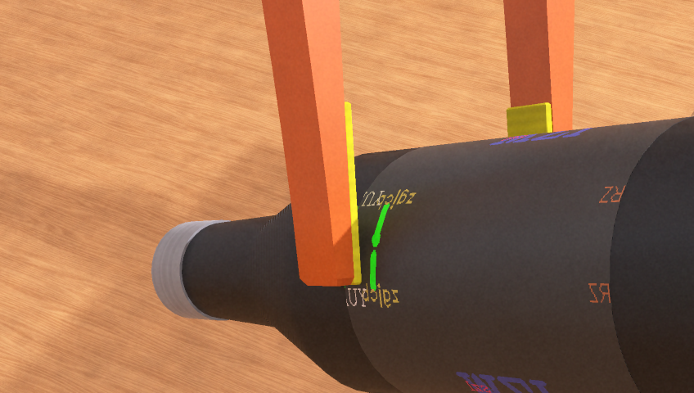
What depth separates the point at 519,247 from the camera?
22.9cm

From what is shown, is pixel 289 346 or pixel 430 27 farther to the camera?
pixel 430 27

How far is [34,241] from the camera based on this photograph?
5.076 ft

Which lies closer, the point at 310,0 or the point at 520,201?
the point at 520,201

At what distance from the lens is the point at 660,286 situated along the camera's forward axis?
202 millimetres

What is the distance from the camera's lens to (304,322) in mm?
286

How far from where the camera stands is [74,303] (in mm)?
1454

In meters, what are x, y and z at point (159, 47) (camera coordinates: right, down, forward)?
(-0.290, -0.230, 1.906)

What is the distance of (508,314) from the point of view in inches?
9.09

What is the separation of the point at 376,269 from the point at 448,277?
2.3cm

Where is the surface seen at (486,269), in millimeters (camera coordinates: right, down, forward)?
(27, 14, 235)

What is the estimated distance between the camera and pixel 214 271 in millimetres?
342

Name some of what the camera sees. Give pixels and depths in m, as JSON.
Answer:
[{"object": "bottle", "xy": [479, 268], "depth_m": 0.236}]

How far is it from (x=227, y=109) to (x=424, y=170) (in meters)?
1.518

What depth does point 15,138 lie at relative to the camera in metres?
1.726

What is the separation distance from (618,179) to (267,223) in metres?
0.131

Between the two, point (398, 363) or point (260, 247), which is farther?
point (260, 247)

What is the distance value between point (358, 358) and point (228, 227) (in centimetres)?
8.6
